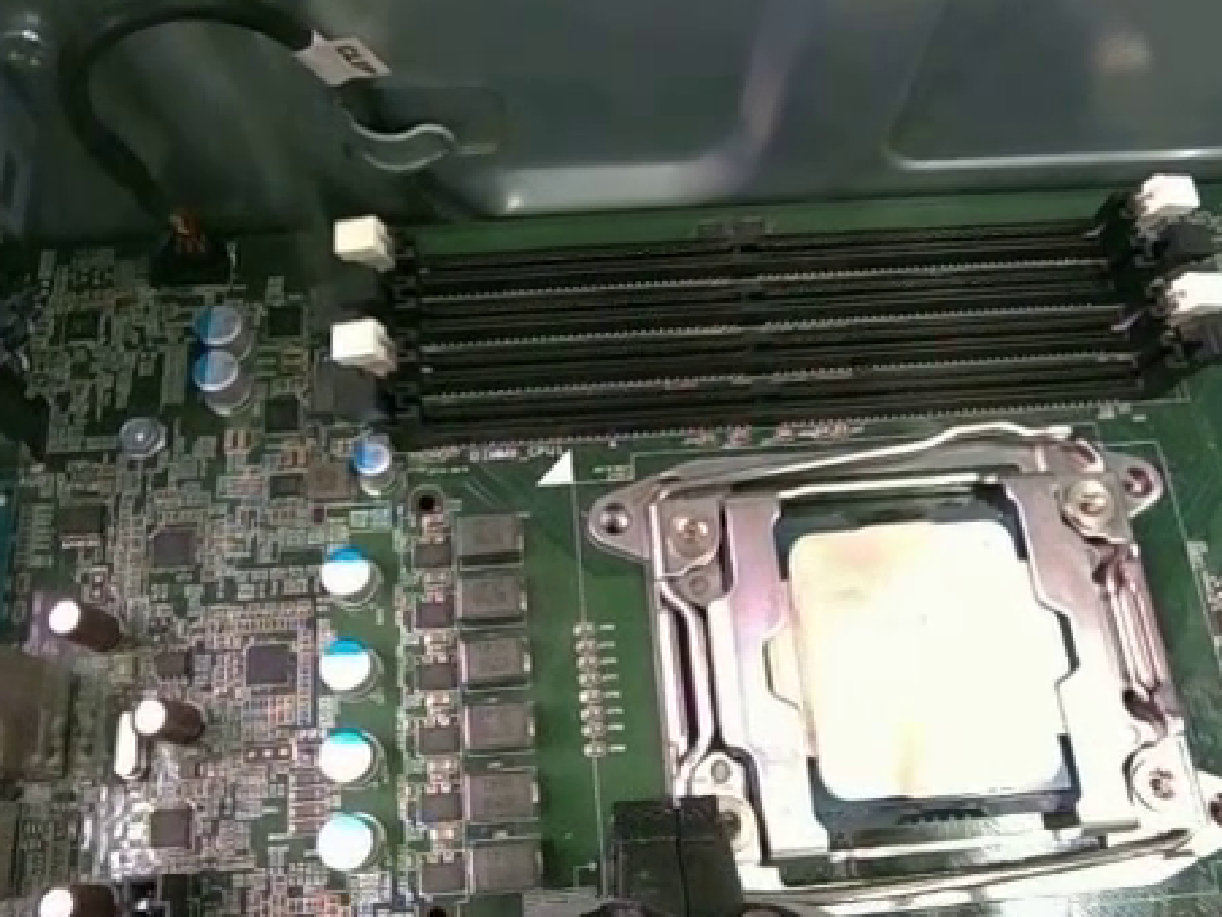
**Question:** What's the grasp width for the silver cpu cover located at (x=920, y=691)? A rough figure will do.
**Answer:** around 0.08 metres

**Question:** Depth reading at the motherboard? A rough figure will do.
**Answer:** around 0.17 metres

